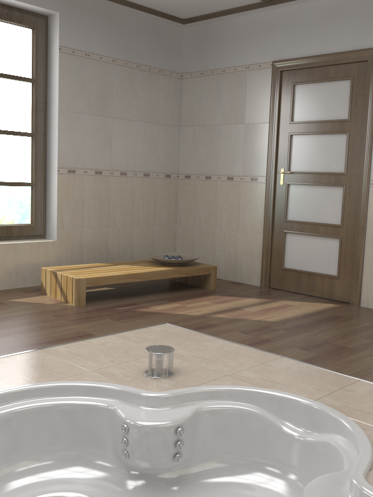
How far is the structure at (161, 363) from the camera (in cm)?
298.4
